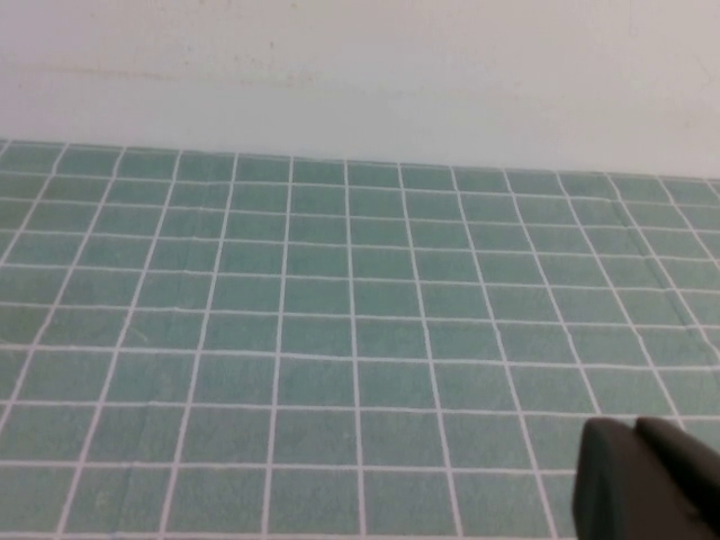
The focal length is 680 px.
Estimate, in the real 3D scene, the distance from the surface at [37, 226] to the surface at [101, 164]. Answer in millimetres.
about 94 millimetres
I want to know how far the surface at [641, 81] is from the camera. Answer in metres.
about 0.584 metres
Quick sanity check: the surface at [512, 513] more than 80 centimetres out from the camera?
no
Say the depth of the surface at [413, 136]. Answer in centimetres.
about 61.1 centimetres
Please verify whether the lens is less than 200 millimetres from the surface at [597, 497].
yes
